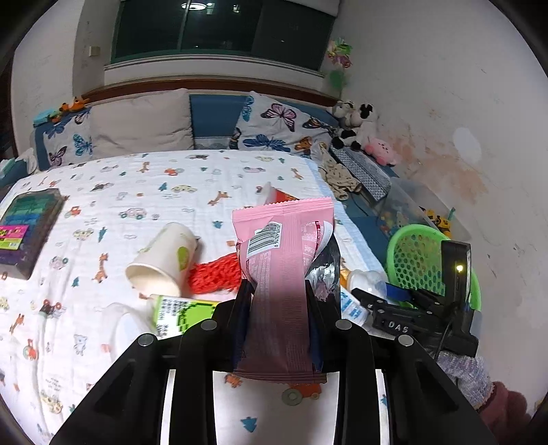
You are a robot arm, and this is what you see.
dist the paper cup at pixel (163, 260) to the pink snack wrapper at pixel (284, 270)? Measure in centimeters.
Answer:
Approx. 14.5 centimeters.
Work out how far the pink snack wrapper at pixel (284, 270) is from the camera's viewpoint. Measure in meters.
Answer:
Approx. 0.112 meters.
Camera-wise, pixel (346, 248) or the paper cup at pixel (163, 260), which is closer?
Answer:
The paper cup at pixel (163, 260).
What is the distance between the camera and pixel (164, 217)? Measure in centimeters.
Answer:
Approx. 31.9 centimeters.
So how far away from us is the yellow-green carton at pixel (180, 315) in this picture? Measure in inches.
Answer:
Approx. 6.9 inches.
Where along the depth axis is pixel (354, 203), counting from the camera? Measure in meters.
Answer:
Approx. 1.053 meters.
